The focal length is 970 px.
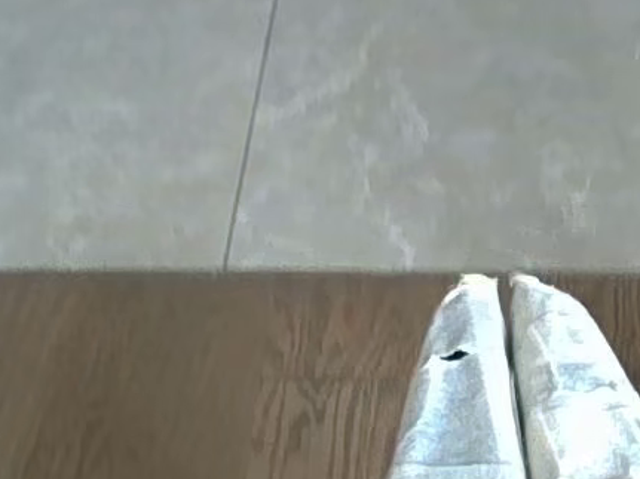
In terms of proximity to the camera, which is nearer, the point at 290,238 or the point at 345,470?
the point at 345,470

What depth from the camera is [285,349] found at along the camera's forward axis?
0.939 meters

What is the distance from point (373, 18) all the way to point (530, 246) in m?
0.438

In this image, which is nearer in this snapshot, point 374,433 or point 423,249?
point 374,433

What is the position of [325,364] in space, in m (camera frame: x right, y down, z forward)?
(0.007, 0.121, 0.923)

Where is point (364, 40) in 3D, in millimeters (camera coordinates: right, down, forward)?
(60, -247, 1260)

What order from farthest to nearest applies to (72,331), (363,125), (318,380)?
(363,125) > (72,331) > (318,380)

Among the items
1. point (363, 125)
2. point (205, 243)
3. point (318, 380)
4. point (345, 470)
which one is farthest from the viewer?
point (363, 125)

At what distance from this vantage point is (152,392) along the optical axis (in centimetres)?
92.0

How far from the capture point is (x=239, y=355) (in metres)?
0.941

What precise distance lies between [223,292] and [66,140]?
31.6cm

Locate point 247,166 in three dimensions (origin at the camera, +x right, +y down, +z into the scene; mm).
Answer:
(-79, -78, 1120)

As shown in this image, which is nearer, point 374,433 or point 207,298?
point 374,433

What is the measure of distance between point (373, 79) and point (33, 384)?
543 millimetres

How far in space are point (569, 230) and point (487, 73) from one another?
27.4 centimetres

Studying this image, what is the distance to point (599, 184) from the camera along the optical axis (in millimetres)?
1047

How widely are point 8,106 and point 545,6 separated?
0.684 meters

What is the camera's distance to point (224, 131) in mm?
1163

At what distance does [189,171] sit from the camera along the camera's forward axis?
1.121 m

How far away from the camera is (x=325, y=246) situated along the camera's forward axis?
3.360 feet

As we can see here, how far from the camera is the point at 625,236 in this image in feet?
3.254

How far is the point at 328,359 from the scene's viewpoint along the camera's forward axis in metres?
0.925

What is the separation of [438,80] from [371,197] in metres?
0.213
